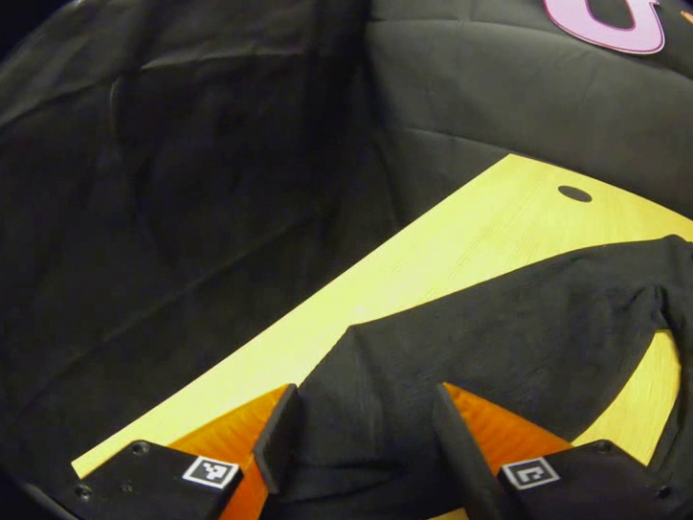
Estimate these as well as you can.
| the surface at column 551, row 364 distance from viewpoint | 12.2 centimetres |
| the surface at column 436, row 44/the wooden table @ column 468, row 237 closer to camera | the wooden table @ column 468, row 237 |
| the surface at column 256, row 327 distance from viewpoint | 54.6 centimetres |
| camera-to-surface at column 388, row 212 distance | 83.9 centimetres |
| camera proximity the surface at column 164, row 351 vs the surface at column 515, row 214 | the surface at column 515, row 214 |
